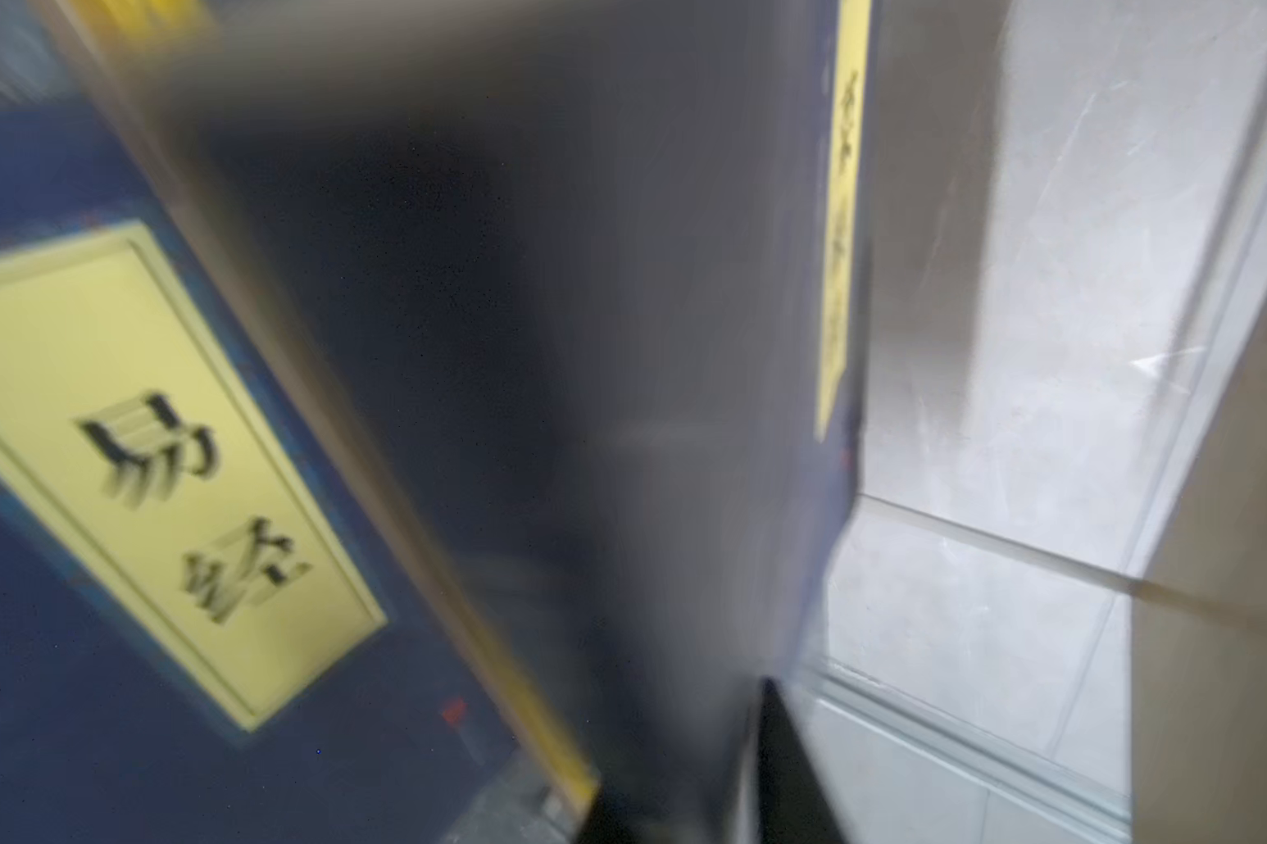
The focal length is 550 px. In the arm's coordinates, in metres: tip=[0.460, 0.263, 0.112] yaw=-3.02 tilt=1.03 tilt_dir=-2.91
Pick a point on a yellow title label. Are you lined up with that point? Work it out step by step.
Yellow title label: at (111, 419)
Spot straight below the gripper: (407, 541)
Offset right in the picture: about -0.039 m
Offset up in the picture: about 0.045 m
Picture right, in the arm's axes = (cos(yaw), sin(yaw)) = (cos(-3.02), sin(-3.02)) = (-0.993, -0.121)
Picture up, in the arm's axes = (-sin(yaw), cos(yaw)) = (0.121, -0.993)
Move = offset right * picture right + offset up * picture up = -0.039 * (-0.993, -0.121) + 0.045 * (0.121, -0.993) = (0.044, -0.040) m
New position = tip + move = (0.460, 0.263) + (0.044, -0.040) = (0.504, 0.223) m
Distance to move = sqrt(0.044^2 + (-0.040)^2) = 0.059 m
Lined up (within 0.02 m)? 0.059 >= 0.02, so no
